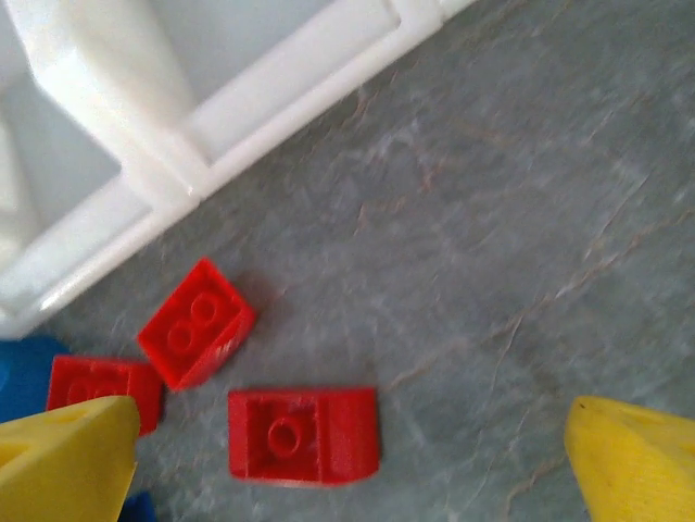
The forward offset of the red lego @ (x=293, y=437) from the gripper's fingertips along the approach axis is 46 mm.
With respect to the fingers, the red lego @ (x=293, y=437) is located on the left.
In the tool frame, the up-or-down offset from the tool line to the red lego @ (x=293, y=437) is 59 mm down.
